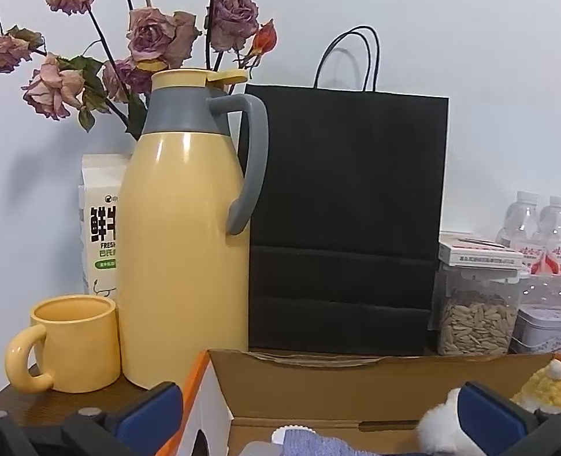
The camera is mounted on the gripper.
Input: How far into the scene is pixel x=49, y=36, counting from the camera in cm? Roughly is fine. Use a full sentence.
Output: The camera is separated from pixel x=49, y=36 by 63 cm.
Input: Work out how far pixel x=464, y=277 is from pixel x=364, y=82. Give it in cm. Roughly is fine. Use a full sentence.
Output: Measured point to point, pixel x=464, y=277 and pixel x=364, y=82 are 31 cm apart.
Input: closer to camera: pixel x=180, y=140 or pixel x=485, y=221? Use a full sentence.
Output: Comparing pixel x=180, y=140 with pixel x=485, y=221, the nearer to the camera is pixel x=180, y=140.
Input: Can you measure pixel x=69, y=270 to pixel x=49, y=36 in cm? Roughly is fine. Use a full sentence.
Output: Measured point to point, pixel x=69, y=270 and pixel x=49, y=36 are 42 cm apart.
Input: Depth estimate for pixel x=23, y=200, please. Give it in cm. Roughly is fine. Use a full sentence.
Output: The z-distance from the camera to pixel x=23, y=200 is 67 cm.
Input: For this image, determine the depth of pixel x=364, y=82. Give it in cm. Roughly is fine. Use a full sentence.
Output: From the lens, pixel x=364, y=82 is about 60 cm away.
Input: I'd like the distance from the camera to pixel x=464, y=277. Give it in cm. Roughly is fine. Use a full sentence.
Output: The distance from the camera to pixel x=464, y=277 comes out to 48 cm.
